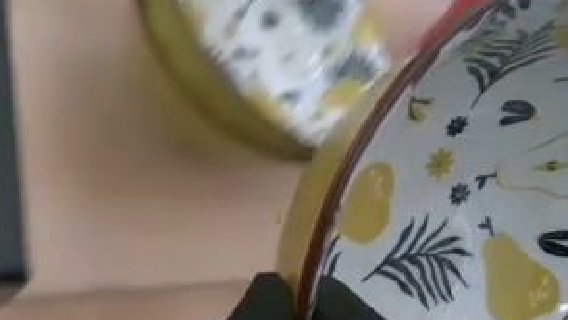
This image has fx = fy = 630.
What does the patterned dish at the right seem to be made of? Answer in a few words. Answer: Glazed ceramic
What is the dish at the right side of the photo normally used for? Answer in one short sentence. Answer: It is normally used for holding or serving food.
camera to the small round patterned bowl seen at (557, 211) longer than camera to point (6, 116)? Write 1 for yes and 0 for no. Answer: 0
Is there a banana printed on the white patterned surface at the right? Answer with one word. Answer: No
I want to know how far point (76, 299) is from the camera. (in millimeters) Answer: 250 millimetres
